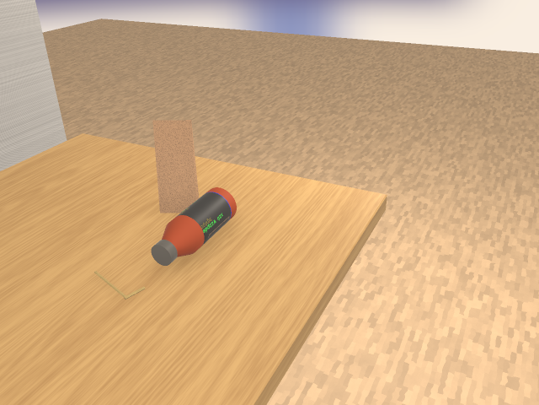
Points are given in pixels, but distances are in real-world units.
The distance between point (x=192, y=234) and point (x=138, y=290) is 3.7 inches.
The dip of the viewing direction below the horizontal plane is 29 degrees.
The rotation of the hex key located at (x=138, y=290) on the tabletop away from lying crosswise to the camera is 45 degrees.
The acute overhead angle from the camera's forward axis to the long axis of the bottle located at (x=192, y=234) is 27 degrees.
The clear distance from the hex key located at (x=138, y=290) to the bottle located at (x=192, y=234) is 1.4 inches.
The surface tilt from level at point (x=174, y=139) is 77 degrees.
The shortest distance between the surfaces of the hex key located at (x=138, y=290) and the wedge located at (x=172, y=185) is 6.1 inches.
